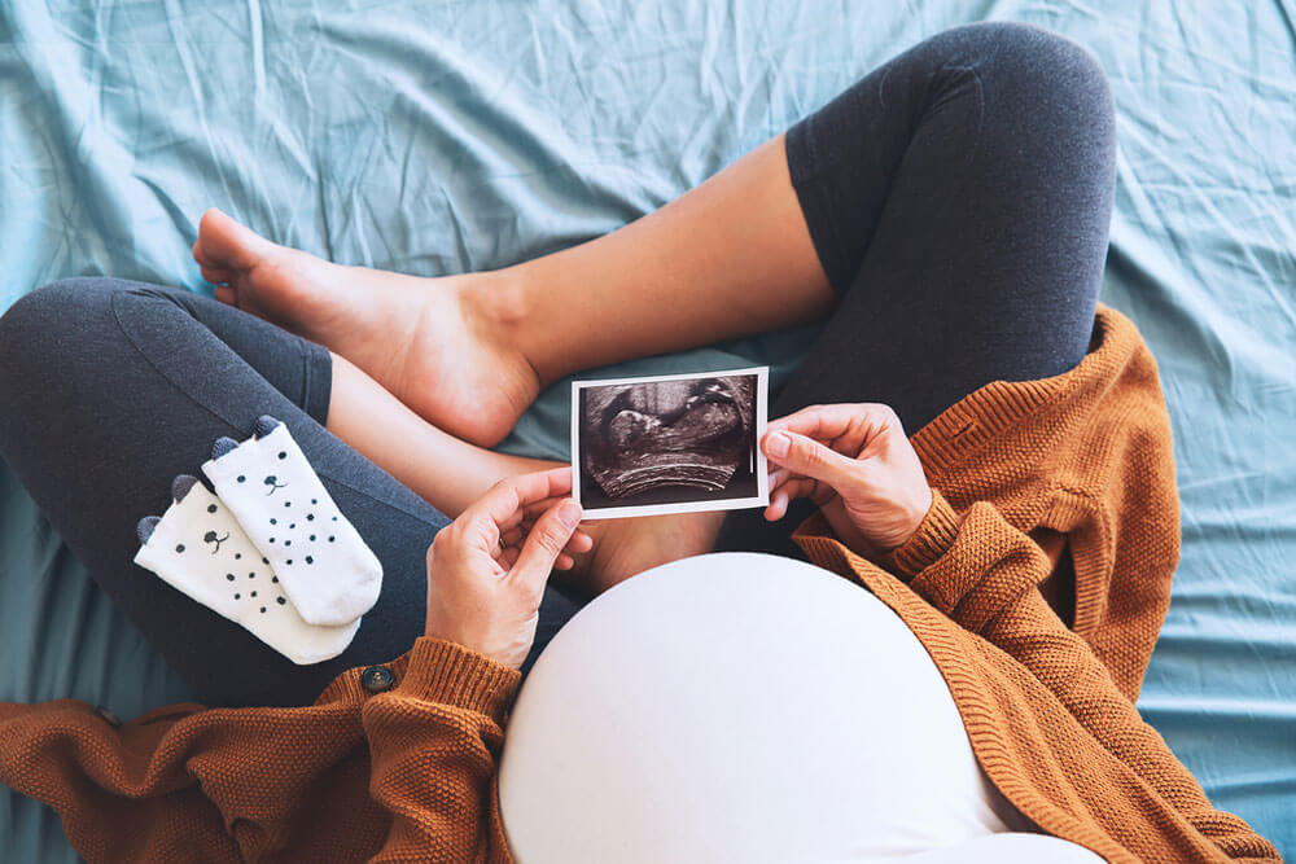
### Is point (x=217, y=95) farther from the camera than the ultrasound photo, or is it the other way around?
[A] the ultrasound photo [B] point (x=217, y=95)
B

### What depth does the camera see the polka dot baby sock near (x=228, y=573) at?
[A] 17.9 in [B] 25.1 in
B

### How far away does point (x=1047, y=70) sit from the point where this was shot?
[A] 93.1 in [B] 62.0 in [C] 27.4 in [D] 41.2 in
C

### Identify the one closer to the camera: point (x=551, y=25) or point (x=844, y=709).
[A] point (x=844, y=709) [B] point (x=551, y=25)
A

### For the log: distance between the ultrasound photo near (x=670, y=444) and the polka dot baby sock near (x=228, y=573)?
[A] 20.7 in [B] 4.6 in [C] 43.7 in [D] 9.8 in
D

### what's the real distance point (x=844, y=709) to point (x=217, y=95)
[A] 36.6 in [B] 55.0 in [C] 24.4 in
C

